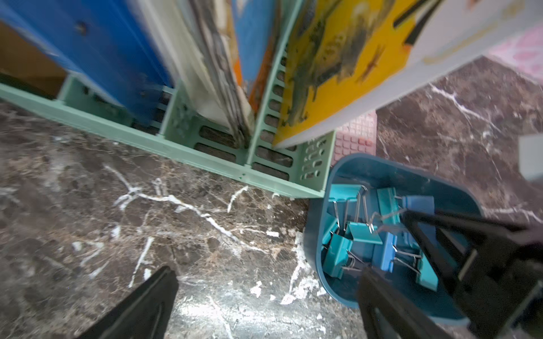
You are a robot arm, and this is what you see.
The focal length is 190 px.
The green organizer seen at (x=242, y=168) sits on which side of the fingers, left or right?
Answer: Left
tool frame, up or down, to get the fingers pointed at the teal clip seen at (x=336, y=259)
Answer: Down
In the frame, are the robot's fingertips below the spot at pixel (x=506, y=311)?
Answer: No
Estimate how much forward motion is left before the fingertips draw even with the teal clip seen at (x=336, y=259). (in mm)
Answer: 117 mm
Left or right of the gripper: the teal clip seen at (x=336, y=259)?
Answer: Right
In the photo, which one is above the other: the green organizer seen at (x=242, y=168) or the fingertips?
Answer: The green organizer seen at (x=242, y=168)
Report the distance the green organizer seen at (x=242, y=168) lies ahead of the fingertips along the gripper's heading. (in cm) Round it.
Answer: 10 cm
